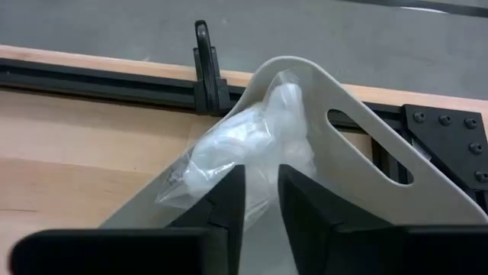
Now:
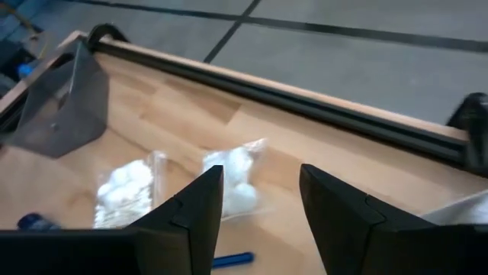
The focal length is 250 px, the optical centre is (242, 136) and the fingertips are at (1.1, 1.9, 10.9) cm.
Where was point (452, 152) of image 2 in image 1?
[186, 98]
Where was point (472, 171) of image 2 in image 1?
[208, 113]
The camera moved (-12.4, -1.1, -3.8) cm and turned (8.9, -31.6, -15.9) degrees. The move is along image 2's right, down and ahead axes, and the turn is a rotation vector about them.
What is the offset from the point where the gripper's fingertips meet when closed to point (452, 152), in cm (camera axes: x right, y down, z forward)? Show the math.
In image 1: (186, 98)
Lens distortion: small
Corrected for the turn = (186, 98) rotated by (-8.9, 31.6, 15.9) degrees = (334, 143)
Disparity in x = 334 − 452 = -118 px
Pixels from centre = 334 − 242 = 92 px
Depth = (focal length × move right − pixels from centre × move ahead) ÷ disparity = (250 × (-12.4) − 92 × (-3.8)) ÷ (-118) = (-3100 − (-349.6)) ÷ (-118) = -2750.4 ÷ (-118) = 23.3 cm
Right of the camera ≈ 19.9 cm
Down from the camera ≈ 1.6 cm
From the fingertips = (right, down, depth) − fingertips = (19.9, 1.6, 23.3) − (1.1, 1.9, 10.9) = (18.8, -0.3, 12.4) cm
Between the fingers? no
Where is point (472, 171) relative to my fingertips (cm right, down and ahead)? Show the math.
In image 1: (208, 113)
Lens distortion: small
Corrected for the turn = (208, 113) rotated by (-8.9, 31.6, 15.9) degrees = (354, 164)
Disparity in x = 354 − 472 = -118 px
Pixels from centre = 354 − 242 = 112 px
Depth = (focal length × move right − pixels from centre × move ahead) ÷ disparity = (250 × (-12.4) − 112 × (-3.8)) ÷ (-118) = (-3100 − (-425.6)) ÷ (-118) = -2674.4 ÷ (-118) = 22.7 cm
Right of the camera ≈ 21.3 cm
Down from the camera ≈ 3.3 cm
From the fingertips = (right, down, depth) − fingertips = (21.3, 3.3, 22.7) − (1.1, 1.9, 10.9) = (20.2, 1.4, 11.8) cm
Between the fingers? no
